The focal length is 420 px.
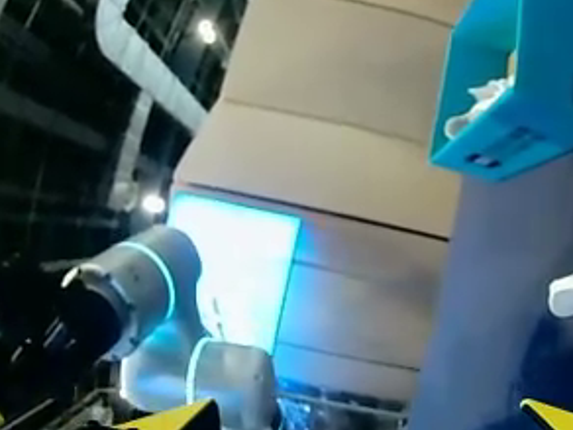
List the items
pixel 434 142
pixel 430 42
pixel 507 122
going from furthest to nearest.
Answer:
pixel 430 42 > pixel 434 142 > pixel 507 122

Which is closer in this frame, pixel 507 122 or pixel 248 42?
pixel 507 122

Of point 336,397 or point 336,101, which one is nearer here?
point 336,397

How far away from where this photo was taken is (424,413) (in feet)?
2.638

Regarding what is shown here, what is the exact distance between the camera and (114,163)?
243.86 inches

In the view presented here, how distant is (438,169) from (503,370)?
1.871 m

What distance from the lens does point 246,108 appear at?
242.1 cm

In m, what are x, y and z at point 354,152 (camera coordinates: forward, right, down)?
(2.260, 0.368, -0.351)

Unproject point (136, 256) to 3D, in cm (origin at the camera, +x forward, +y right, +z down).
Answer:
(40.3, -15.5, 3.8)

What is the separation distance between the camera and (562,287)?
18.3cm

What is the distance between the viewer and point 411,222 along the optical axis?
2.028 m

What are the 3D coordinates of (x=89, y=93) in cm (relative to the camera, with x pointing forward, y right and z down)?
(533.6, -290.3, -177.4)

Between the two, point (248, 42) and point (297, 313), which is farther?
point (248, 42)

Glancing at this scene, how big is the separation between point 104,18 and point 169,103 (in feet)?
6.416

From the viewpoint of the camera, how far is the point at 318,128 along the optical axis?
7.699ft

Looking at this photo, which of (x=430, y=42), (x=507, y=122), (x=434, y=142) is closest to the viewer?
(x=507, y=122)

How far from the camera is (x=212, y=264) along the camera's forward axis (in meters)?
1.945

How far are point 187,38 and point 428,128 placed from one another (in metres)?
5.268

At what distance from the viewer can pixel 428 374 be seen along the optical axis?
0.847 m

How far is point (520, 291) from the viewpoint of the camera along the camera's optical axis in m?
0.524

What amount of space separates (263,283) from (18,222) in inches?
179.54

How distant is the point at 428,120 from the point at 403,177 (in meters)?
0.429

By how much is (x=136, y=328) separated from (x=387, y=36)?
7.980 ft
